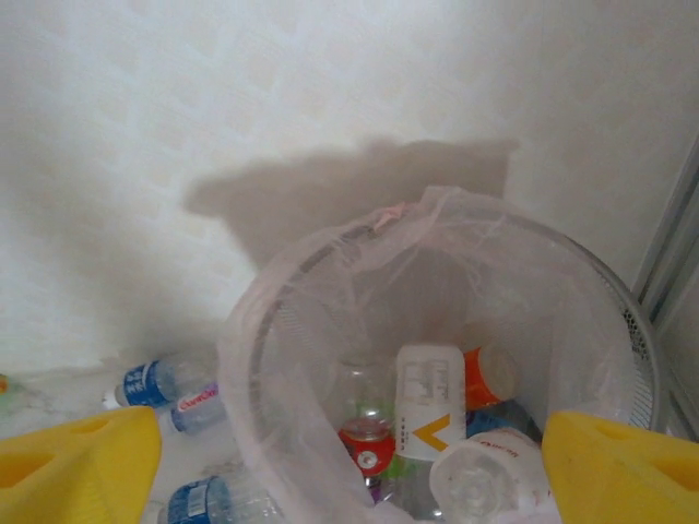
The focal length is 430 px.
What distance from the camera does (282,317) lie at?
0.335 meters

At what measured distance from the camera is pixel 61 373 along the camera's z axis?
69.1 centimetres

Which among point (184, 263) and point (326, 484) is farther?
point (184, 263)

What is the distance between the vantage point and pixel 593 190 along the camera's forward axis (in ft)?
1.418

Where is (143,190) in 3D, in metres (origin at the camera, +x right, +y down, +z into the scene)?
(-0.200, -0.073, 0.415)

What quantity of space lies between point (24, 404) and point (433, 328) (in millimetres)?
671

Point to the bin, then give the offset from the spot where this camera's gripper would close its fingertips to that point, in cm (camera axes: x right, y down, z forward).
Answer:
[246,360], offset (-7.4, 3.2, 21.3)

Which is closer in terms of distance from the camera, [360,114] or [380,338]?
[360,114]

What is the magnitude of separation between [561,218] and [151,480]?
46.8cm

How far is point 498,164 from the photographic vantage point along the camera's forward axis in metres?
0.406

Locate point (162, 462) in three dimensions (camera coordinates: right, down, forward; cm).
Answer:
(-24.9, 26.2, 56.7)

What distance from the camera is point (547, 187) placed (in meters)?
0.428

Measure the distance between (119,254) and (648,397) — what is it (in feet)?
1.639

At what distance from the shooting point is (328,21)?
307 mm

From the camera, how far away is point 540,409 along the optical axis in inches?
17.01

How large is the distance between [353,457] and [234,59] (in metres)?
0.356

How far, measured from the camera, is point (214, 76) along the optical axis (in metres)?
0.334

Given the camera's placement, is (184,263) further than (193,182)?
Yes
